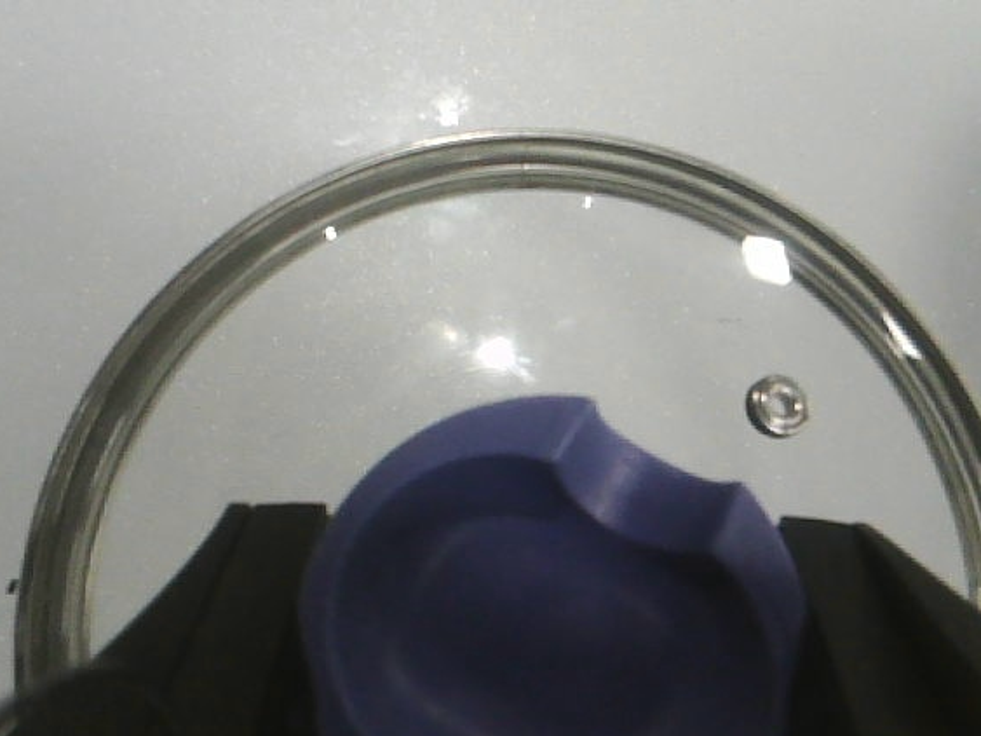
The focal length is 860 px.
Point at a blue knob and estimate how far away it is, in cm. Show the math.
Position in the image: (551, 620)
Endpoints: (302, 617), (802, 617)
Apparent span = 802 − 302 = 500 px
Real span ≈ 5.3 cm
Distance from the camera = focal length × real span / apparent span = 860 × 5.3 / 500 = 9.1 cm
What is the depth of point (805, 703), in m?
0.092
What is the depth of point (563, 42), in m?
0.250
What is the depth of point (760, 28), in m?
0.256
